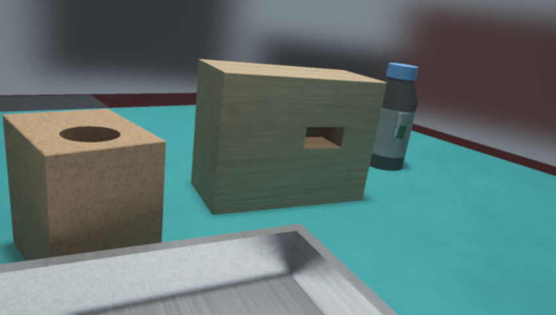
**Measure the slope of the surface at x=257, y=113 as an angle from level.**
About 90°.

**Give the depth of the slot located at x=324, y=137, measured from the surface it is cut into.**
About 0.03 m.

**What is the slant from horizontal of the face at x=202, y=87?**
About 90°.

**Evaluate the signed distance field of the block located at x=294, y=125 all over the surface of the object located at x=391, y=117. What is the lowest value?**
About 0.07 m.

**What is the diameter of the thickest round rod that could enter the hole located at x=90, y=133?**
About 0.03 m.

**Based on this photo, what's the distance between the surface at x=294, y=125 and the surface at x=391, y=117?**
About 0.16 m.

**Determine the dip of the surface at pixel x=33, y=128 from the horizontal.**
About 0°.

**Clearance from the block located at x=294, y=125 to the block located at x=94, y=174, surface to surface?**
About 0.06 m.

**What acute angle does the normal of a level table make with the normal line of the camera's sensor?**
About 72°.

